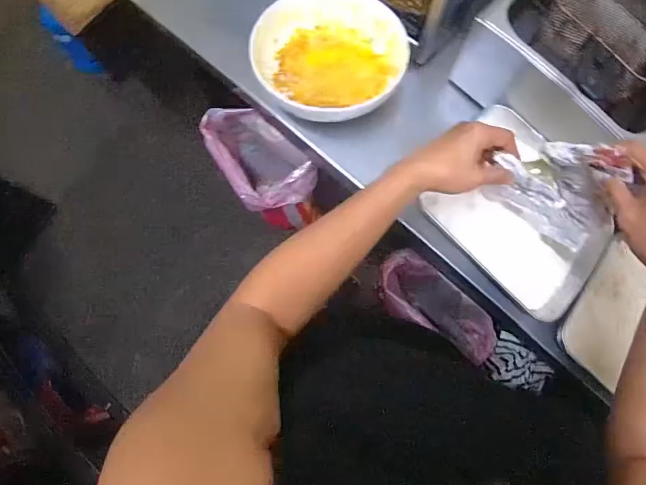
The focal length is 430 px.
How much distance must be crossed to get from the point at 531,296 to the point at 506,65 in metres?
0.336

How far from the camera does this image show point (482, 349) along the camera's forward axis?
692 millimetres

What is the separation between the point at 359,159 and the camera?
0.565 m

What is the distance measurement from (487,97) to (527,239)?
0.698ft

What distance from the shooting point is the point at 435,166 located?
37.1 cm

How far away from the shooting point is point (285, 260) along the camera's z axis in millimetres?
362

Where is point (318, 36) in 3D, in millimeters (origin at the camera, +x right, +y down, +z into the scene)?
(-9, -299, 569)

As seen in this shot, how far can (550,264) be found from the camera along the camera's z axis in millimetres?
517

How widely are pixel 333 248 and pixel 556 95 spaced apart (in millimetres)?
437

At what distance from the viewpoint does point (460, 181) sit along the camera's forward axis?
0.380 meters

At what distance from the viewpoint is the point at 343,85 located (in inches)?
22.02

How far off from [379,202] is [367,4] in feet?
1.088

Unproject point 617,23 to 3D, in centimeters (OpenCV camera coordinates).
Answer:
(46.2, -33.7, 47.9)

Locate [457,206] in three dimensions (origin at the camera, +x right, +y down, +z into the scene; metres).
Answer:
(0.165, -0.043, 0.503)

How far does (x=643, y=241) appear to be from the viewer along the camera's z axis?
0.254 metres

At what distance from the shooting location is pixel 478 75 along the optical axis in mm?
558
